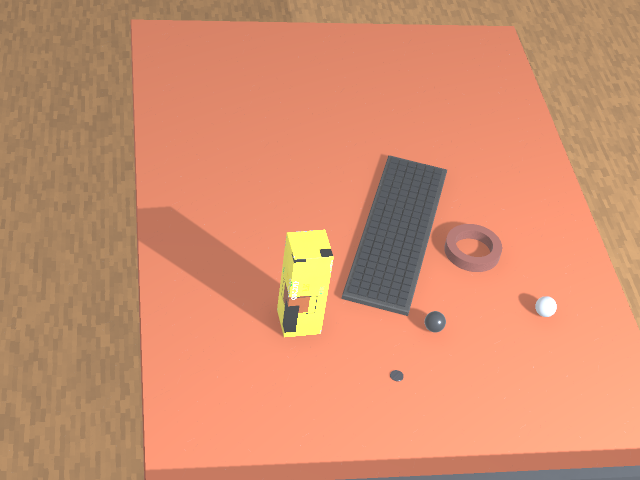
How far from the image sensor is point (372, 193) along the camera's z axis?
251.2 centimetres

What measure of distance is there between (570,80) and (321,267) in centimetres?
221.2

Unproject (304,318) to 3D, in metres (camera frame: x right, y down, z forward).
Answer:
(-0.028, 0.142, 2.179)

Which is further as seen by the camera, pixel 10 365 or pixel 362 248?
pixel 10 365

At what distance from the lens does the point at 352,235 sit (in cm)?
241.6

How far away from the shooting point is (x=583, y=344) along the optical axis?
2.273 m

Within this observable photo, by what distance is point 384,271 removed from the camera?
233.4 centimetres

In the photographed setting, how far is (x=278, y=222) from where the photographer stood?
95.25 inches

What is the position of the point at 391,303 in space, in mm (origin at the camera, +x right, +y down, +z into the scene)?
(135, 120, 2275)

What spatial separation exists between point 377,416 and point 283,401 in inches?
6.53

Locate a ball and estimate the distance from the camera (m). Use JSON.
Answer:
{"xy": [435, 321], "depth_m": 2.226}

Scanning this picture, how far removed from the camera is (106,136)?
141.35 inches

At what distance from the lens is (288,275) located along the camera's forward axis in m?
2.122

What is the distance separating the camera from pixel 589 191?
11.983 ft

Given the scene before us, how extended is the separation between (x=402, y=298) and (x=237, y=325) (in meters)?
0.320

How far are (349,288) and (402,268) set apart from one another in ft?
0.403

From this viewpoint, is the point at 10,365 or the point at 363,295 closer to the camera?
the point at 363,295

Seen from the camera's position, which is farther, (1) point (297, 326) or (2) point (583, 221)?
(2) point (583, 221)
